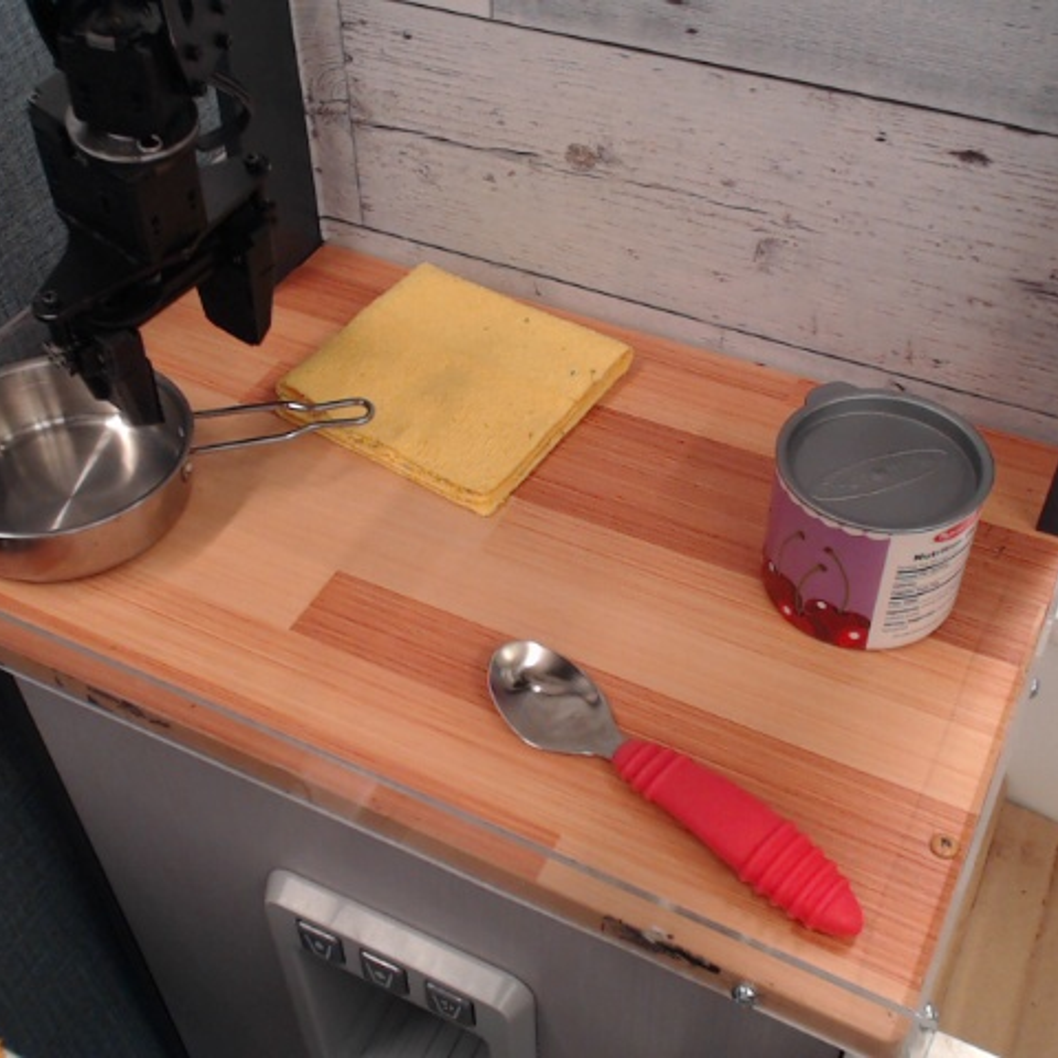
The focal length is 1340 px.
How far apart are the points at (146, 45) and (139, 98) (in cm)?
1.9
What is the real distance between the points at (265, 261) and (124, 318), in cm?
5.9
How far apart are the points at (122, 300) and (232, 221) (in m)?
0.050
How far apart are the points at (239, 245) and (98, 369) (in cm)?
6.7
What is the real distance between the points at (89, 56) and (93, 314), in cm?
8.6
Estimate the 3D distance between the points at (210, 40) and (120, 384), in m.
0.117
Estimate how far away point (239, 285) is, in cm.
49.0
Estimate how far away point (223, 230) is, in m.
0.476
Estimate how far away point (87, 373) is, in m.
0.472
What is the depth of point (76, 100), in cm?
39.7
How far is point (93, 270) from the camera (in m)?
0.434
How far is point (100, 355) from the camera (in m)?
0.443
